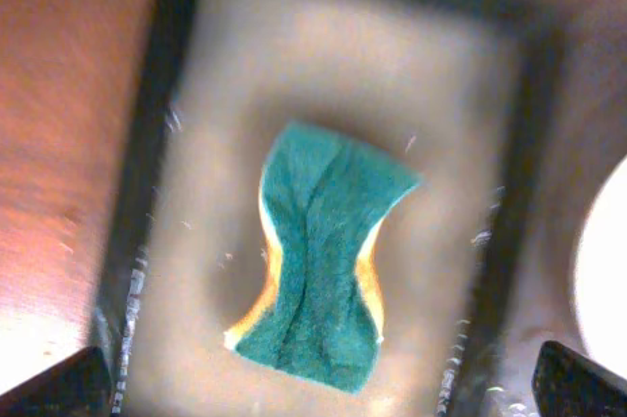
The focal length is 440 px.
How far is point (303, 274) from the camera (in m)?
0.20
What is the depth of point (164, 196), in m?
0.23
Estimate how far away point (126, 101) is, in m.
0.24
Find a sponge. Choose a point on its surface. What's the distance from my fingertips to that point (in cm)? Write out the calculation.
Where the fingertips would meet: at (321, 369), depth ~ 9.5 cm
Sponge: at (322, 261), depth ~ 19.6 cm
Forward = object depth - fingertip depth = 19.6 - 9.5 = 10.1 cm
Right of the fingertips ~ -0.1 cm
Down from the fingertips ~ -1.3 cm
Total distance = sqrt(forward**2 + right**2 + down**2) = sqrt(10.1**2 + (-0.1)**2 + (-1.3)**2) = 10.2 cm
